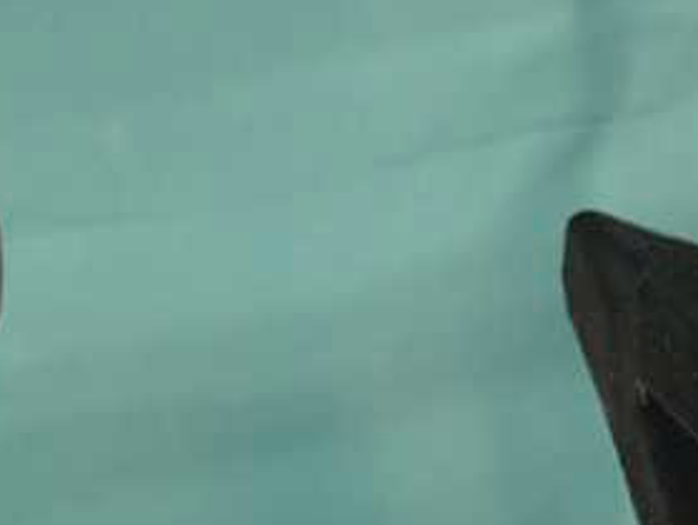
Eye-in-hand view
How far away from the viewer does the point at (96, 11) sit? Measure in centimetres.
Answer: 42.3
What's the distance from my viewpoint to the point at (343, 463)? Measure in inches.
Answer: 20.4
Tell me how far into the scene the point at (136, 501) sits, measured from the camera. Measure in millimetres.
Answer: 511
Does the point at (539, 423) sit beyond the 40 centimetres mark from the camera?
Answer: yes
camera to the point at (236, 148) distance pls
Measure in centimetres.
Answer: 45.2
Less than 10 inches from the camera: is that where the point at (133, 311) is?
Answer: no
